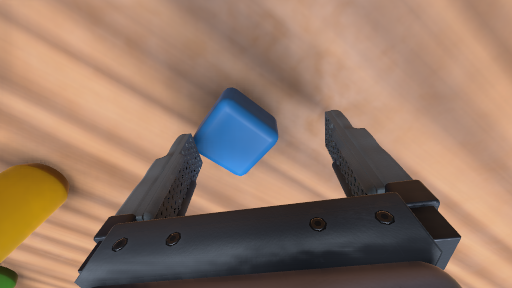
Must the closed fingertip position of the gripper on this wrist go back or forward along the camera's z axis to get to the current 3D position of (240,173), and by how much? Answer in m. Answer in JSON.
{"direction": "forward", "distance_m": 0.022}

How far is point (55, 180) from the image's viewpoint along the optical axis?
8.61 inches

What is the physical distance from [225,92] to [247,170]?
0.066 metres

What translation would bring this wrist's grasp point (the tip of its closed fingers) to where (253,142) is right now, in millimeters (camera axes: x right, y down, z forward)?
(-4, 3, 5)

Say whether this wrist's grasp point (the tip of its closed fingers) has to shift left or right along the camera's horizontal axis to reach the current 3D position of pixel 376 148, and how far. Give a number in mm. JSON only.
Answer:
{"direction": "right", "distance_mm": 54}

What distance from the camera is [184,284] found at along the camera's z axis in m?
0.051

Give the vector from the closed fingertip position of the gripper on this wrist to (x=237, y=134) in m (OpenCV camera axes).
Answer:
(-0.016, -0.003, 0.001)

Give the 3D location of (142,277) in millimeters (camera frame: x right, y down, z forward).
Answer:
(-30, 35, 55)

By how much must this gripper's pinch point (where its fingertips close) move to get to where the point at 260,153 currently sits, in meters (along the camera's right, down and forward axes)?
(0.001, 0.011, 0.011)

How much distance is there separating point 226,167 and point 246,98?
5.9 centimetres

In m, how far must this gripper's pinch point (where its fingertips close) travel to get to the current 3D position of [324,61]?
0.081

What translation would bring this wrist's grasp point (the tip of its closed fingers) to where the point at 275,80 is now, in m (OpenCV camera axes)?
(0.014, -0.049, 0.019)

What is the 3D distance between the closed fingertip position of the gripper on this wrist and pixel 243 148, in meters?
0.016

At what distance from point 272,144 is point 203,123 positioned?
0.055 meters

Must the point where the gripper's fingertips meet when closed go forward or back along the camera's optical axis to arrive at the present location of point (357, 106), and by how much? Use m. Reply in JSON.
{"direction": "forward", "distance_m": 0.030}

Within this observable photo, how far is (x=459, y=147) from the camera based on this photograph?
203mm

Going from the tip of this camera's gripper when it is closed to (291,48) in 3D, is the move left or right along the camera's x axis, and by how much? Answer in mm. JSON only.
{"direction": "right", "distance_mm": 25}

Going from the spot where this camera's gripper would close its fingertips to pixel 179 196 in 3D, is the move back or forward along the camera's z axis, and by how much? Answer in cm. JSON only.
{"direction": "back", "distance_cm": 3.2}

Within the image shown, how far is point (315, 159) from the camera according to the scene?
21.5 cm

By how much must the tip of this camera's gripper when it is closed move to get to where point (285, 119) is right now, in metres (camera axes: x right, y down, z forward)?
(0.025, -0.019, 0.038)
